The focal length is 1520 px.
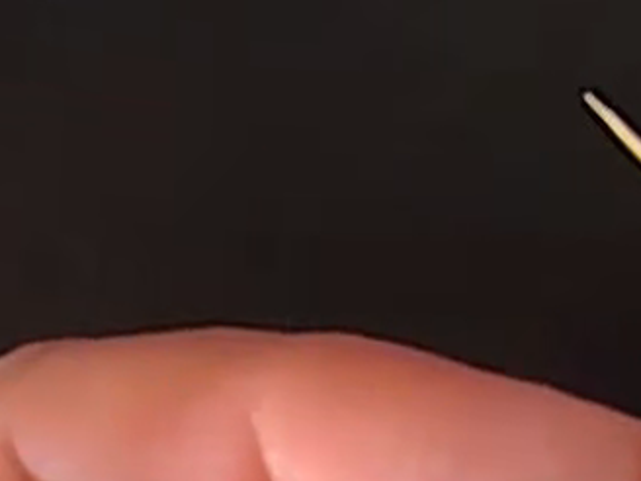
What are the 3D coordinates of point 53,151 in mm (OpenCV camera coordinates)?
(-29, -10, 169)

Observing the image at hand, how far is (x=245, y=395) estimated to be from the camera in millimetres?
92

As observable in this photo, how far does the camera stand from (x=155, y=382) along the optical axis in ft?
0.30

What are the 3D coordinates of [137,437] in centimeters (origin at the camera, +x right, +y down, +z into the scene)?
(-1.1, 1.2, 9.2)

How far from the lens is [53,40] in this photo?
0.17 m

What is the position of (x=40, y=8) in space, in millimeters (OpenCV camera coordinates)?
(-31, -25, 168)

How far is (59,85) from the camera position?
16.9cm

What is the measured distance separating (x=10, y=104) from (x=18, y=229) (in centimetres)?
1.4

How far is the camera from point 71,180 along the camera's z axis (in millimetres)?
170

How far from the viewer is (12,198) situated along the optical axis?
6.62 inches

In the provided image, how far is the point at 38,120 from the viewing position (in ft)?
0.55

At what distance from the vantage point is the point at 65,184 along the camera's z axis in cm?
17.0

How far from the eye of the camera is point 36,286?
16.8 cm
